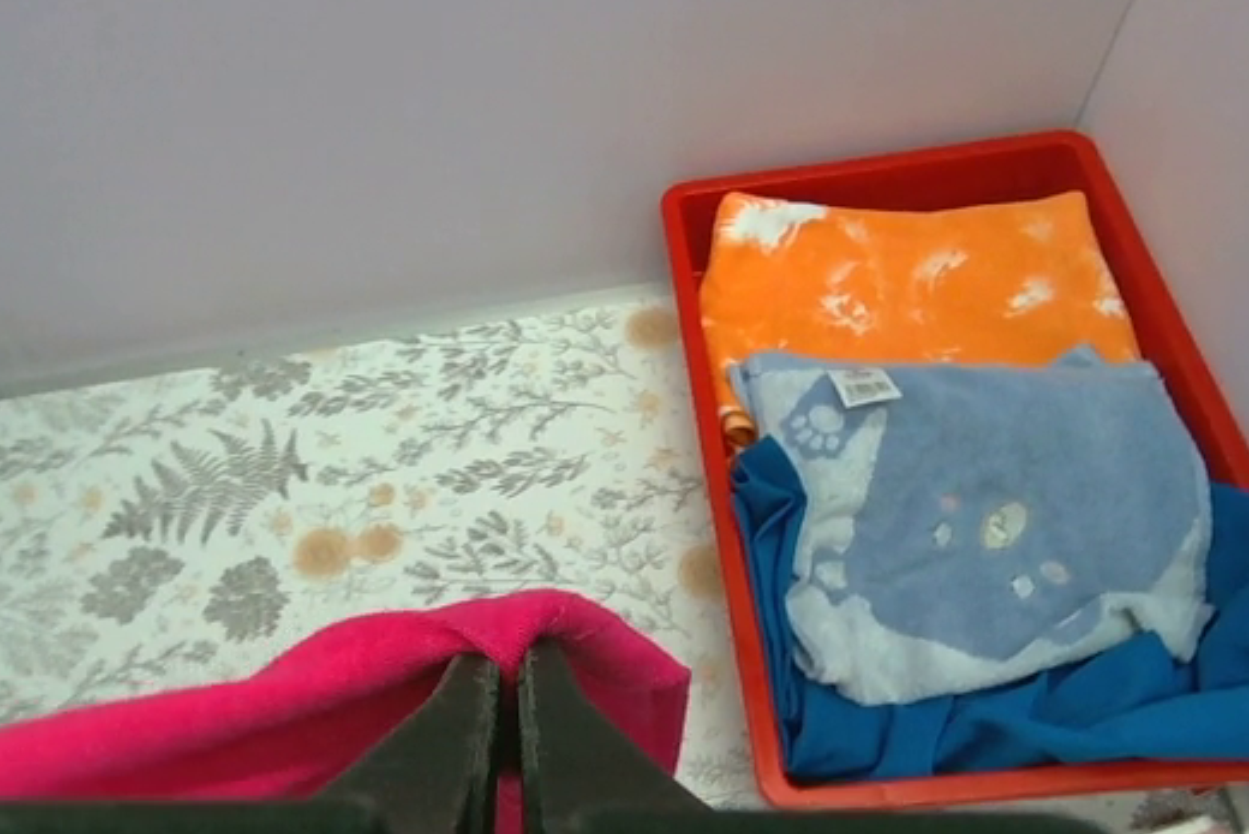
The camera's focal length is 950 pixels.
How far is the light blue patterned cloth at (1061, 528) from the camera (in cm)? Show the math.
Physical size ≈ 21.4 cm
Edges: (803, 528), (1209, 528)
Apparent size = 1209 - 803 = 406 px
Depth = focal length × physical size / apparent size = 950 × 21.4 / 406 = 50.1 cm
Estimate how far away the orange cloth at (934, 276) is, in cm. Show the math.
Physical size ≈ 25.7 cm
Edges: (703, 326), (1097, 241)
Apparent size = √((1097 - 703)² + (326 - 241)²) = 403 px
Depth = focal length × physical size / apparent size = 950 × 25.7 / 403 = 60.6 cm
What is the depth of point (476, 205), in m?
0.668
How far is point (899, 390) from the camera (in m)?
0.531
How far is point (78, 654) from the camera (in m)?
0.640
